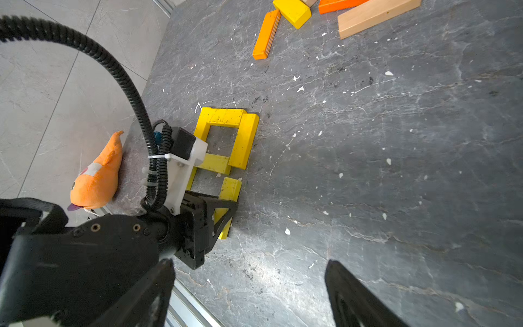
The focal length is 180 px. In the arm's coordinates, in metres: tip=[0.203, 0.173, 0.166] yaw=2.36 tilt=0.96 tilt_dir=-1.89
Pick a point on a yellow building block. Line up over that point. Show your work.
Yellow building block: at (248, 127)
Going straight down, the gripper lands at: (323, 250)
Gap right in the image ≈ -0.097 m
Gap up in the image ≈ 0.177 m
Image right, in the arm's axes = (cos(yaw), sin(yaw)) = (cos(2.36), sin(2.36)) = (-0.710, 0.704)
Image up, in the arm's axes = (-sin(yaw), cos(yaw)) = (-0.704, -0.710)
Move = gap right × image right + gap up × image up = -0.097 × (-0.710, 0.704) + 0.177 × (-0.704, -0.710) = (-0.056, -0.194) m
Goal = tip + move = (0.203, 0.173) + (-0.056, -0.194) = (0.147, -0.021) m
Distance to move = √((-0.056)² + (-0.194)²) = 0.202 m
Lined up already (within 0.02 m)? 0.202 ≥ 0.02, so no
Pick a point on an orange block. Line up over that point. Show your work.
Orange block: at (262, 48)
Going straight down, the gripper lands at: (323, 250)
Gap right in the image ≈ -0.063 m
Gap up in the image ≈ 0.322 m
Image right, in the arm's axes = (cos(yaw), sin(yaw)) = (cos(2.36), sin(2.36)) = (-0.710, 0.704)
Image up, in the arm's axes = (-sin(yaw), cos(yaw)) = (-0.704, -0.710)
Move = gap right × image right + gap up × image up = -0.063 × (-0.710, 0.704) + 0.322 × (-0.704, -0.710) = (-0.182, -0.273) m
Goal = tip + move = (0.203, 0.173) + (-0.182, -0.273) = (0.021, -0.100) m
Distance to move = √((-0.182)² + (-0.273)²) = 0.328 m
Lined up already (within 0.02 m)? 0.328 ≥ 0.02, so no
